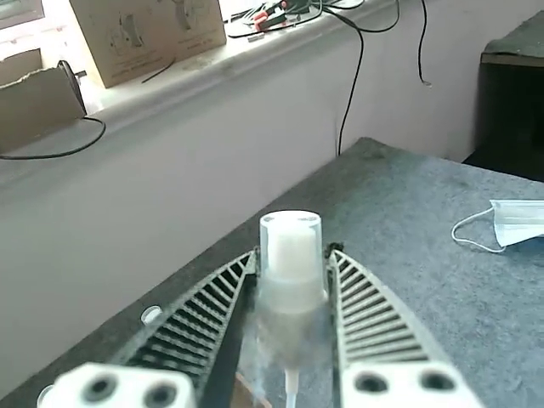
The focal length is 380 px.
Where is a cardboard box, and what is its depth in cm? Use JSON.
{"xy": [133, 37], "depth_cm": 46.1}
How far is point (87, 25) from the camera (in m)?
0.42
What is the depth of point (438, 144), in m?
1.04
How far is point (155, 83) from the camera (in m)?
0.46
